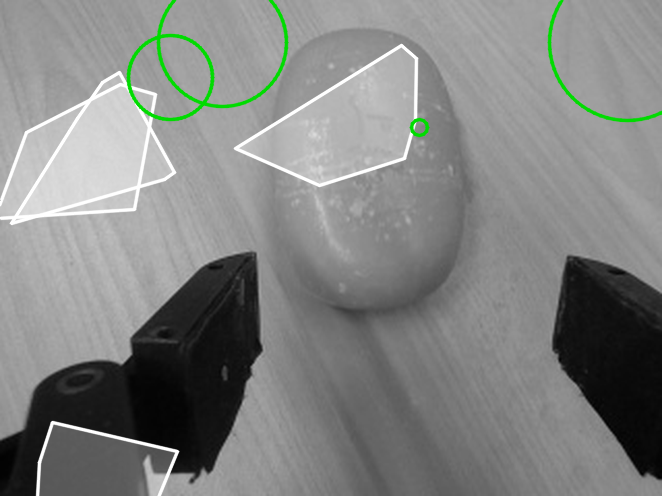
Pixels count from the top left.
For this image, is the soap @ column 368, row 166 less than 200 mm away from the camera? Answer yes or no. Yes.
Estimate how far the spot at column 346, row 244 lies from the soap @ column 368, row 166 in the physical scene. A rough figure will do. Roughly 24 mm.
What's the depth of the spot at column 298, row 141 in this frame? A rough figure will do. Roughly 132 mm.
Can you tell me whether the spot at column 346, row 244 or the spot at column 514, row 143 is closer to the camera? The spot at column 346, row 244.
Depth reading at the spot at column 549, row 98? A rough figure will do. Roughly 160 mm.
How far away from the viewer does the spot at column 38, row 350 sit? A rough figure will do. Roughly 146 mm.
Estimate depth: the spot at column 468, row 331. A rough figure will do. Roughly 144 mm.
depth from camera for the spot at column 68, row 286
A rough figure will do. Roughly 150 mm.
